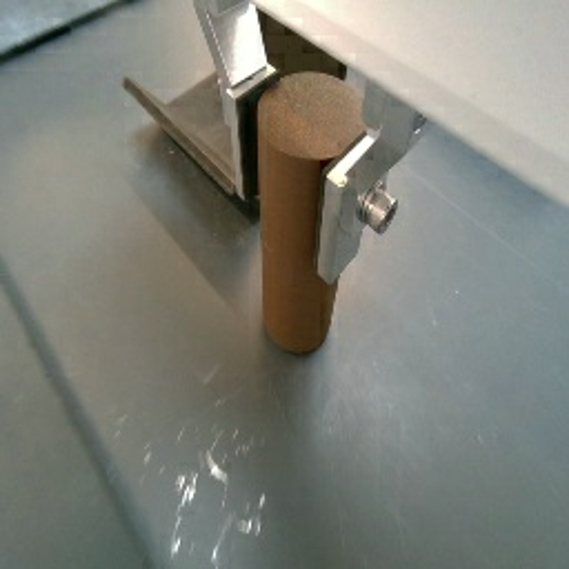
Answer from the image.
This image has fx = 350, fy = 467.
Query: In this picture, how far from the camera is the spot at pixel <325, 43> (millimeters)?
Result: 85 mm
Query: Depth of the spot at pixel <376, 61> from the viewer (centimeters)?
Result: 7.7 cm
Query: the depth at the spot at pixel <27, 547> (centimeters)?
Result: 12.6 cm
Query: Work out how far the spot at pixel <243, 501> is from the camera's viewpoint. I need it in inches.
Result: 6.5 in
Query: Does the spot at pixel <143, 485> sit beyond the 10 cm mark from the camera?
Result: yes
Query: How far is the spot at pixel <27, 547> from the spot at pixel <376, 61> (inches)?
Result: 6.5 in
